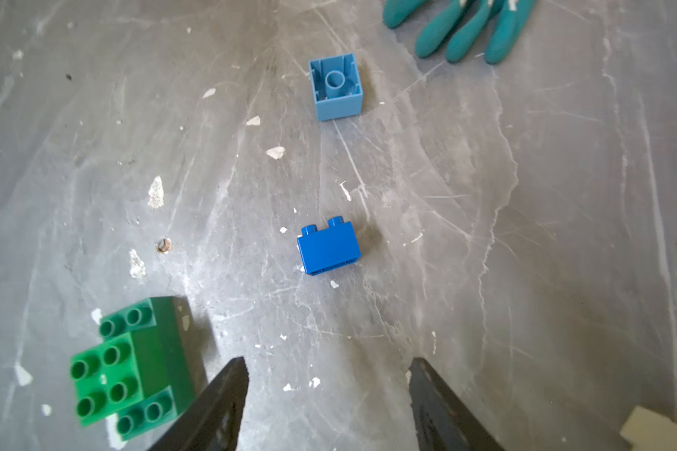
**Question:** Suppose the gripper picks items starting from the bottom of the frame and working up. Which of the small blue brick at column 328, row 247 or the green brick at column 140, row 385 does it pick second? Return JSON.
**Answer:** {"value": "the small blue brick"}

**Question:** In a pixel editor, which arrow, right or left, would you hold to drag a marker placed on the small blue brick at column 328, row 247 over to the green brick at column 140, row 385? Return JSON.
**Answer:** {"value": "left"}

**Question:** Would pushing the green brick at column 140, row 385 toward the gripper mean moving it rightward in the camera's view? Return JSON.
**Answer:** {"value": "yes"}

